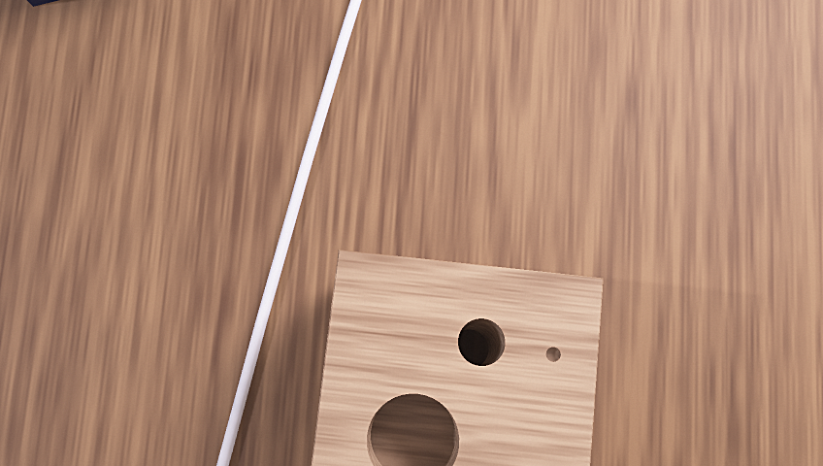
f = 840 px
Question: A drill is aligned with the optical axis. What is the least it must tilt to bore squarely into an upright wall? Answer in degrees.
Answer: 80 deg

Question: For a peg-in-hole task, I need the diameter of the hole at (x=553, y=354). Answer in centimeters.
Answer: 0.6 cm

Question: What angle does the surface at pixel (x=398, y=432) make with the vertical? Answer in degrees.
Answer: 90 deg

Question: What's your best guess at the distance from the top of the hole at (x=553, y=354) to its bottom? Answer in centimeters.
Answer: 0.3 cm

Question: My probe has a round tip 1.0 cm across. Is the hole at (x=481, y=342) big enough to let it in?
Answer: yes

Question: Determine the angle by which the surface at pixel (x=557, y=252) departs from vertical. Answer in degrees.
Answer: 90 deg

